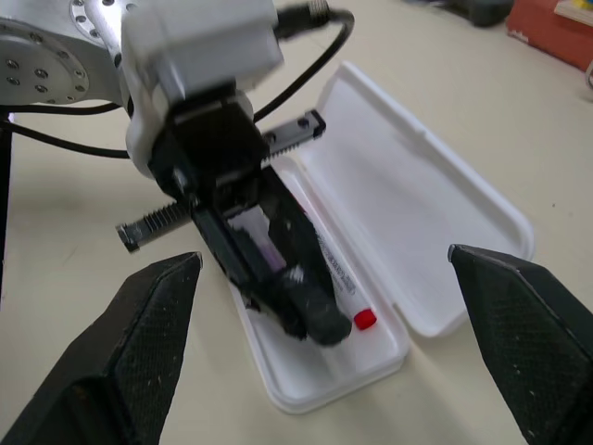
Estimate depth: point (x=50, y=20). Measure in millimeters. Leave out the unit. 177
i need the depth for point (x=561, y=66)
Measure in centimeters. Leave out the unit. 49.8
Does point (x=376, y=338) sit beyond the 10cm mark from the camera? yes
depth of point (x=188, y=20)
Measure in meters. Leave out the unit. 0.102
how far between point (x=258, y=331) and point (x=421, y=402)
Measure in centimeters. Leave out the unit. 9.9
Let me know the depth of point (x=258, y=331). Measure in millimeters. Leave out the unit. 221
